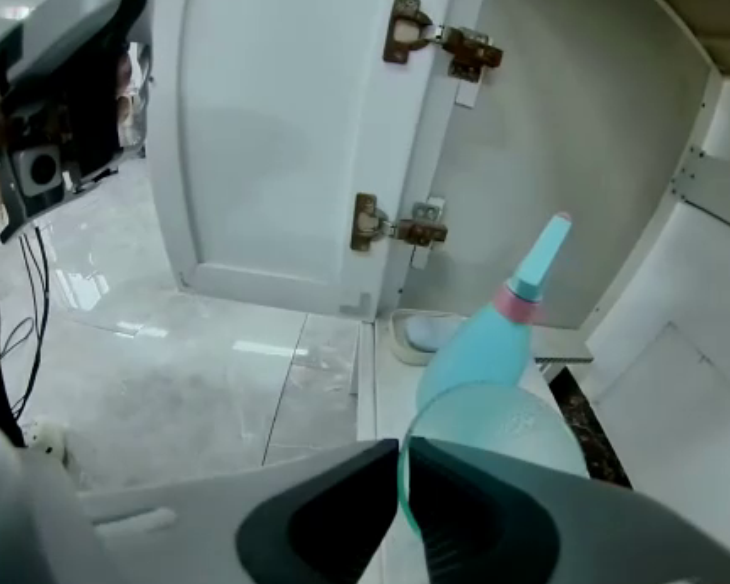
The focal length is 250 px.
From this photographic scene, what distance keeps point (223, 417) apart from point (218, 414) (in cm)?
1.3

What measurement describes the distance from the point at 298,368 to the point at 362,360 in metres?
0.282

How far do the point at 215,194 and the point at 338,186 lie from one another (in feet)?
0.463

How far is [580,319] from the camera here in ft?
1.179

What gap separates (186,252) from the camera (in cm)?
30.8

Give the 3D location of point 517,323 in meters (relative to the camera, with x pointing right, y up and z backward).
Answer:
(0.099, -0.020, -0.147)

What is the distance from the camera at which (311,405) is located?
0.463 m

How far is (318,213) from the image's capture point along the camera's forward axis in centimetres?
27.0

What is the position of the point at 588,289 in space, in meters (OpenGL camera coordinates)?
(0.363, 0.011, -0.323)

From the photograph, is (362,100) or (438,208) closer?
(362,100)

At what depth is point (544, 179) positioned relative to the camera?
243mm

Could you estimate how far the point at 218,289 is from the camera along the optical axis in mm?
341

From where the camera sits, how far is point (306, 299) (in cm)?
33.5

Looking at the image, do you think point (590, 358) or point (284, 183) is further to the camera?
point (590, 358)

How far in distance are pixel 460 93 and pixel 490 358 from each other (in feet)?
0.795

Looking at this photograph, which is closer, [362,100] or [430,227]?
[362,100]

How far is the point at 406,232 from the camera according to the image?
0.262 m
